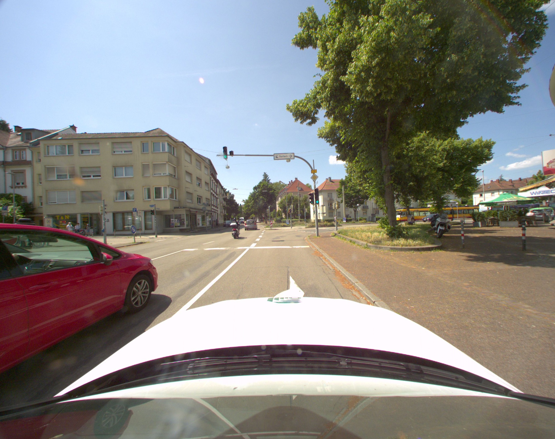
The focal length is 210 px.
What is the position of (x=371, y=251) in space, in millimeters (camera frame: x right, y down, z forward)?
(3386, 1245, 7768)

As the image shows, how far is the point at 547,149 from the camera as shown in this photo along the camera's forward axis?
1207 cm

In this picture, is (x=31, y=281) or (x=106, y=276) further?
(x=106, y=276)

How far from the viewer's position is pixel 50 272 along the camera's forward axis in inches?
88.7

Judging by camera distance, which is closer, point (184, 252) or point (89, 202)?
point (184, 252)

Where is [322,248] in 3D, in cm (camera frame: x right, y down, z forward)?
(191, 136, 958)

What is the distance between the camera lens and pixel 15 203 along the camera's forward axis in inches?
1025

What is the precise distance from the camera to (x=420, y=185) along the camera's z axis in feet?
47.7

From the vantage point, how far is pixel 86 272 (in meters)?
2.63

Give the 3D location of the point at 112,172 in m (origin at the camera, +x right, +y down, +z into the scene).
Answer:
(-21.14, -5.69, 25.91)

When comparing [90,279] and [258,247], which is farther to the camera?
[258,247]

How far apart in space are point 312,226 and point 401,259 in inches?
969

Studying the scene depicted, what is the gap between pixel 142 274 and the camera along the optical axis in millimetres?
3622

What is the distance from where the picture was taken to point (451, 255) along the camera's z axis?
6433 mm

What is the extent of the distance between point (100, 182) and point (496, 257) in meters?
35.1

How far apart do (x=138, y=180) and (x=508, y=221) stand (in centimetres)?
3750

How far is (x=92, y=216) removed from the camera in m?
26.4

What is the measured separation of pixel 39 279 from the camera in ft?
7.01

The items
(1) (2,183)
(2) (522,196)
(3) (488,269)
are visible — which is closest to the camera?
(3) (488,269)

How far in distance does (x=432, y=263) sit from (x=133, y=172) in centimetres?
3101

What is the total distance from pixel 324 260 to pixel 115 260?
5.80m

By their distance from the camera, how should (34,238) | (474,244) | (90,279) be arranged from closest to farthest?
1. (34,238)
2. (90,279)
3. (474,244)

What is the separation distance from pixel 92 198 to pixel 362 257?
107 ft
